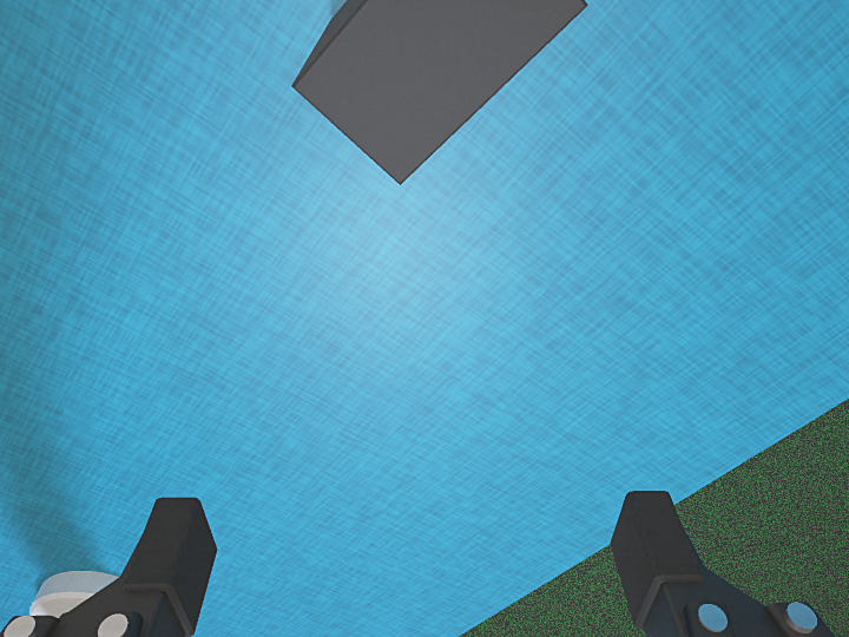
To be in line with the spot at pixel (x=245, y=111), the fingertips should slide 2.8 in to the left.
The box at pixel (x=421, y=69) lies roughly 4.5 in from the fingertips.
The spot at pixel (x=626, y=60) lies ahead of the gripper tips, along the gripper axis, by 7.2 in.
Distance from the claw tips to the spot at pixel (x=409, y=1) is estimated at 4.9 in.
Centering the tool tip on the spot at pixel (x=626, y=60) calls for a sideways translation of 3.5 in to the right.
